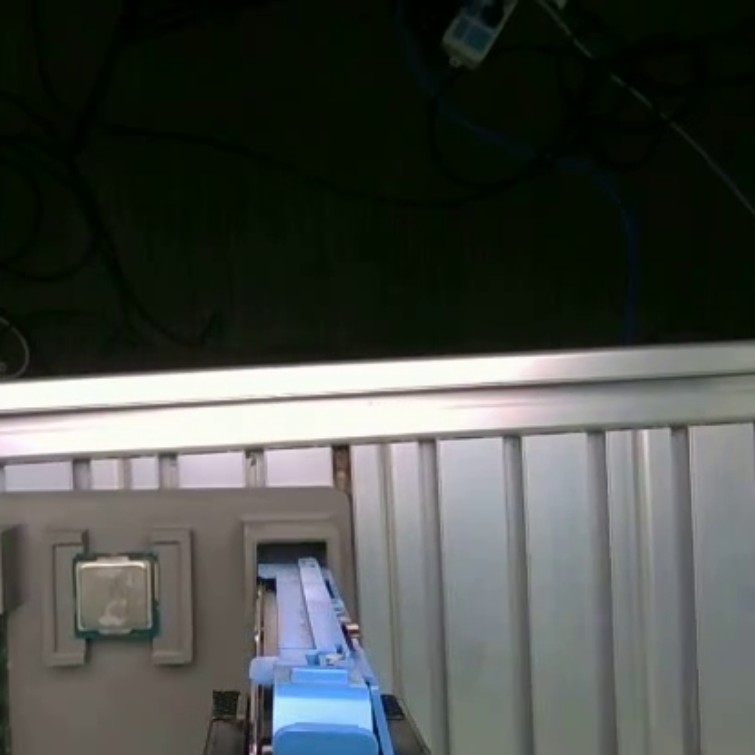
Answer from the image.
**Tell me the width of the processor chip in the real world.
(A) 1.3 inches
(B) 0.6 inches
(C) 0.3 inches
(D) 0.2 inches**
A

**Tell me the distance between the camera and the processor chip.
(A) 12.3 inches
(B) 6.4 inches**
A

